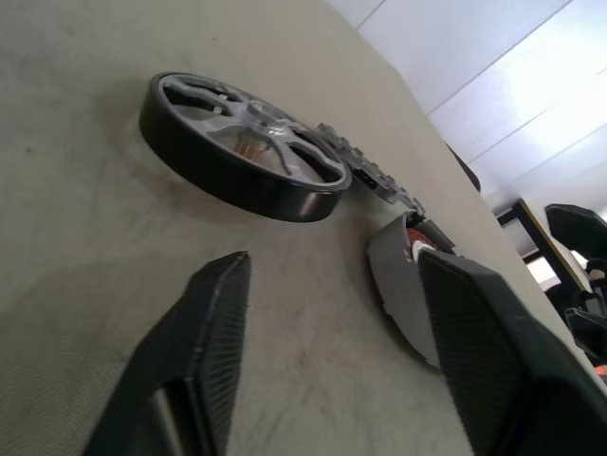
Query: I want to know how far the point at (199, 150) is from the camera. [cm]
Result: The camera is 11.8 cm from the point at (199, 150).
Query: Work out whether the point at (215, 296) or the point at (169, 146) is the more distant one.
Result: The point at (169, 146).
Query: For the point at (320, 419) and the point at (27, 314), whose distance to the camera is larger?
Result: The point at (320, 419), I'd say.
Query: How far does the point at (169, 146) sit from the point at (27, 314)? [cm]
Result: The distance is about 6.4 cm.
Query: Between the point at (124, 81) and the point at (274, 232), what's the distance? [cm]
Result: approx 8.8 cm
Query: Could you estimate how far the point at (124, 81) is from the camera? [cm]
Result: Its depth is about 15.0 cm.
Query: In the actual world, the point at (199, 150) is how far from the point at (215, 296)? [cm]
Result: About 6.1 cm apart.
